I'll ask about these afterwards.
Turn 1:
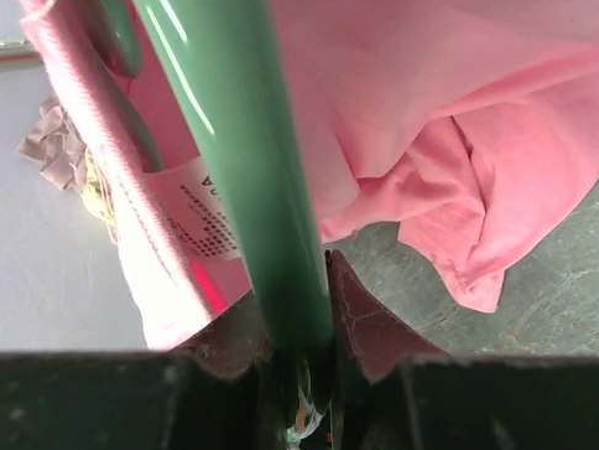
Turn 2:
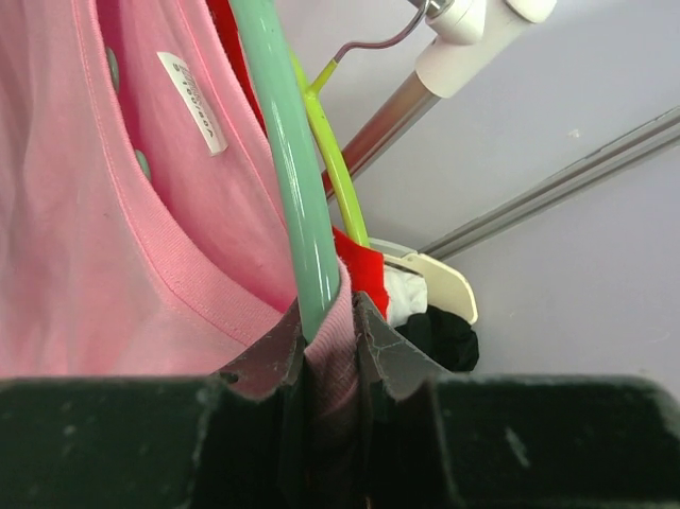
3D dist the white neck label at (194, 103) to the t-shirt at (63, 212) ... 11.0 cm.
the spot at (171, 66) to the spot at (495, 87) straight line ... 44.5 cm.
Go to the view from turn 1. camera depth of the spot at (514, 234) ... 33.6 cm.
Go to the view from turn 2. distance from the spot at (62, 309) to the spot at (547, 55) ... 50.8 cm.
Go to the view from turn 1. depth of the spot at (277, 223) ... 7.3 cm.
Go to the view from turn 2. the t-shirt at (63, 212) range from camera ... 20.3 cm.
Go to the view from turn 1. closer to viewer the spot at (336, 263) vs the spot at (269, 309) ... The spot at (269, 309).
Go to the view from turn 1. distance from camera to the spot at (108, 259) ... 87.1 cm.
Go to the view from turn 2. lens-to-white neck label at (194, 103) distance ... 14.2 cm.
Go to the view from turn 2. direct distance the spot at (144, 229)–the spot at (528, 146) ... 54.9 cm.
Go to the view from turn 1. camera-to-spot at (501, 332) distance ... 37.2 cm.
